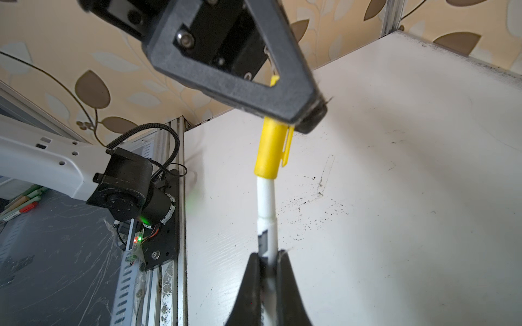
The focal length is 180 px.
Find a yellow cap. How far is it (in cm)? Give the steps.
Pixel: (270, 154)
Endpoints: (259, 146), (289, 152)
Size in pixels = √((289 - 259)² + (152 - 146)²) = 31 px
Physical size ≈ 1.5 cm
Depth = focal length × physical size / size in pixels = 180 × 1.5 / 31 = 8.7 cm
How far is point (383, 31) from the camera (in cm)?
60.6
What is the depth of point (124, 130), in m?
0.571
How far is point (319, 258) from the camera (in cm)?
27.1
